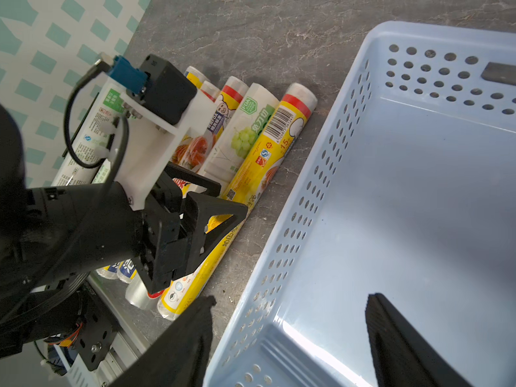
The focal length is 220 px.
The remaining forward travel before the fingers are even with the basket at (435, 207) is 126 mm.
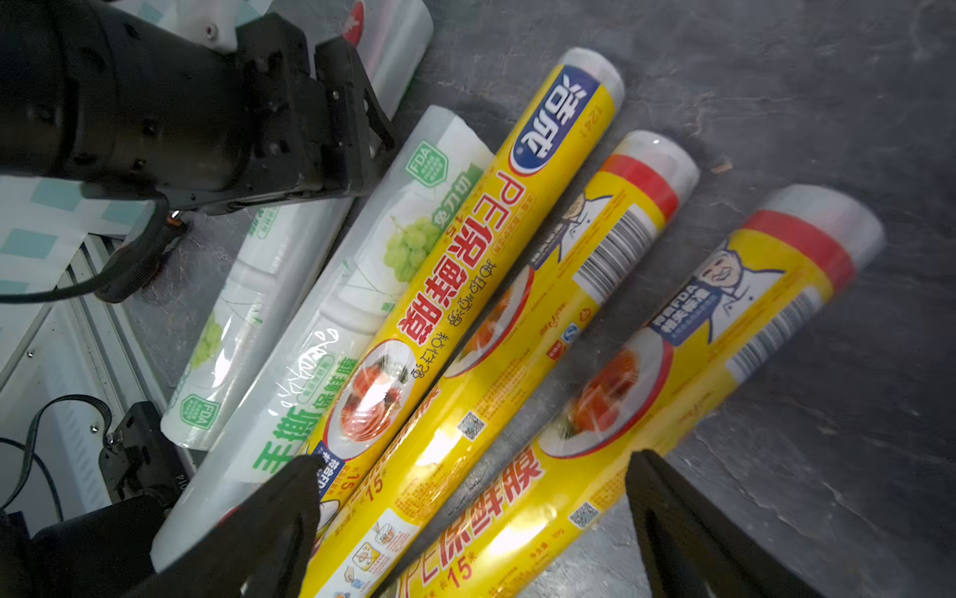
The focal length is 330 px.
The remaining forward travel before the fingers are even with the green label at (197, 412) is 94 mm.
